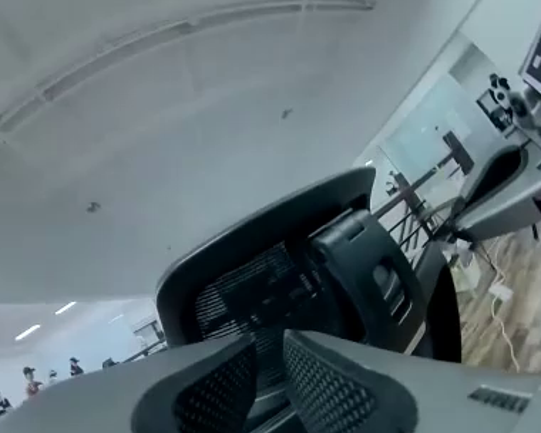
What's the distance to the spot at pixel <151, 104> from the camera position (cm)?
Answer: 218.1 cm
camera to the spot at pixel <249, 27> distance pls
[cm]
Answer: 195.0 cm
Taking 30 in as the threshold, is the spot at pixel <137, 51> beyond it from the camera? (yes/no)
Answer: Yes
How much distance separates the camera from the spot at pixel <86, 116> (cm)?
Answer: 177.6 cm
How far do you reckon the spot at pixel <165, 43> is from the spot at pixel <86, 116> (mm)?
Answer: 1133 mm
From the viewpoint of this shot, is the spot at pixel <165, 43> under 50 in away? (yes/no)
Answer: No
